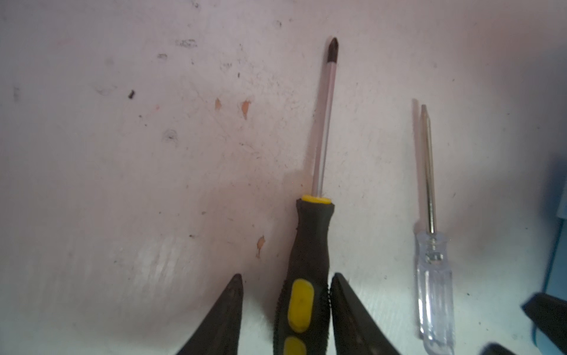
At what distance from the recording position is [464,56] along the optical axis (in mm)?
125

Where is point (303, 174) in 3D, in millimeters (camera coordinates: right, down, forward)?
(9, 0, 104)

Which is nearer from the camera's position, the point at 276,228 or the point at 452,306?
the point at 276,228

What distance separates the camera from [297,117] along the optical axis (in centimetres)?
10.1

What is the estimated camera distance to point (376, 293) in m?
0.12

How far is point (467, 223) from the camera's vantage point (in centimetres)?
13.4

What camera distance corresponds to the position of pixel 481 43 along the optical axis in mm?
127

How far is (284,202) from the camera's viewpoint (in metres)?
0.10

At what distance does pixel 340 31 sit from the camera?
10.3cm

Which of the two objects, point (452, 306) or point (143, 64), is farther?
point (452, 306)

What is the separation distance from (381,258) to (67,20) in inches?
7.12

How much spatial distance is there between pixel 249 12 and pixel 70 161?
0.317 feet

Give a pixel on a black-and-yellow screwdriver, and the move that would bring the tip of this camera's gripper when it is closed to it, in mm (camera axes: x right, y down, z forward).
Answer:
(309, 245), offset (12, -20, -3)

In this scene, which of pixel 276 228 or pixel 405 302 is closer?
pixel 276 228

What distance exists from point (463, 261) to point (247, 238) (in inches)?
5.83

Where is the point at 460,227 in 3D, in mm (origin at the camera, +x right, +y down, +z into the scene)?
(117, 34, 133)

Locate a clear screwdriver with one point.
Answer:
(434, 276)

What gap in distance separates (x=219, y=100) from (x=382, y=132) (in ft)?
0.29

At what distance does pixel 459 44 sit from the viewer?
12.3 cm
